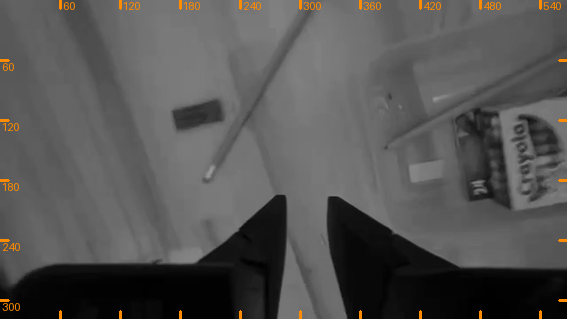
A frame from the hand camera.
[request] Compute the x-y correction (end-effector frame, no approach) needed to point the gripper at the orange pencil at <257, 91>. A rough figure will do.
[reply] Translate 3 cm to the left and 3 cm up.
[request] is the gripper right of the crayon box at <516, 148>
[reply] No.
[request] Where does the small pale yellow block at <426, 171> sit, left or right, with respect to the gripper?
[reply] I'm going with right.
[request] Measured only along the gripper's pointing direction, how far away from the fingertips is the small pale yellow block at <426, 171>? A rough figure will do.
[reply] Around 12 cm forward.
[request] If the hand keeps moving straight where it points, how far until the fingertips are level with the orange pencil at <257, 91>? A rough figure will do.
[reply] Estimated 15 cm.
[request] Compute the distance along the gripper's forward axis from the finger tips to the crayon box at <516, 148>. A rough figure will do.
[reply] 8 cm.
